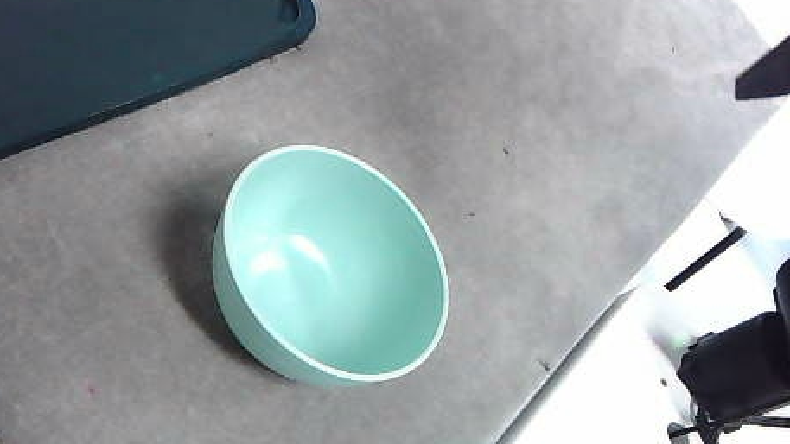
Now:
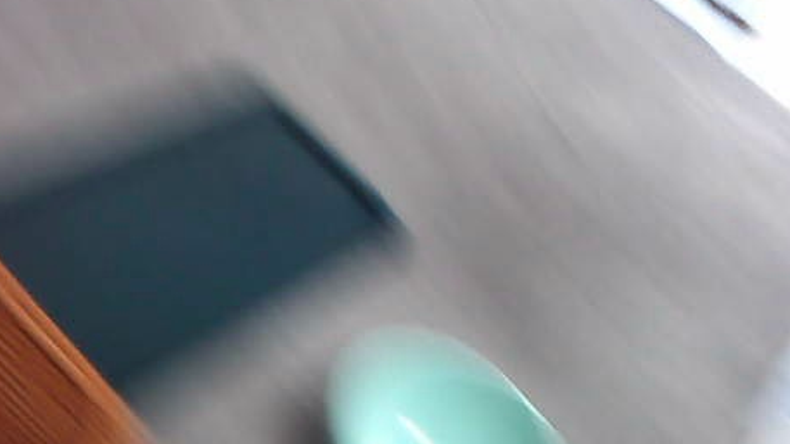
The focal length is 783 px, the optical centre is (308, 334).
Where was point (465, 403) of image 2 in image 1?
[364, 218]
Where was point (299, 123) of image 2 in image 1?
out of view
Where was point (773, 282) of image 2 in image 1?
[668, 142]
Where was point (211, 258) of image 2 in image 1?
[91, 8]
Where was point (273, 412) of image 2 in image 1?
[152, 201]
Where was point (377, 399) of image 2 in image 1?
[271, 202]
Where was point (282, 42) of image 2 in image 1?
out of view
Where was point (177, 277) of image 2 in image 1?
[46, 23]
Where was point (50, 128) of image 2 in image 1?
out of view
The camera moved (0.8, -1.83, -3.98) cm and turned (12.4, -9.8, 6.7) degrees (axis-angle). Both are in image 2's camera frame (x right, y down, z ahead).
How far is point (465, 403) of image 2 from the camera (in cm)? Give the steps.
Same point in image 1: (364, 218)
Lens distortion: small
With the camera's turn undone = (364, 218) rotated by (-12.4, 9.8, -6.7) degrees = (496, 374)
Disparity in x = 496 - 465 = 31 px
Pixels from centre = 496 - 308 = 188 px
Depth = (focal length * move right - pixels from centre * move ahead) / disparity = (783 * 0.8 - 188 * (-3.98)) / 31 = (626.4 - (-748.24)) / 31 = 1374.64 / 31 = 44.3 cm
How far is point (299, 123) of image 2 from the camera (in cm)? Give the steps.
Same point in image 1: out of view, so can't triangulate
Estimated depth: about 60.0 cm
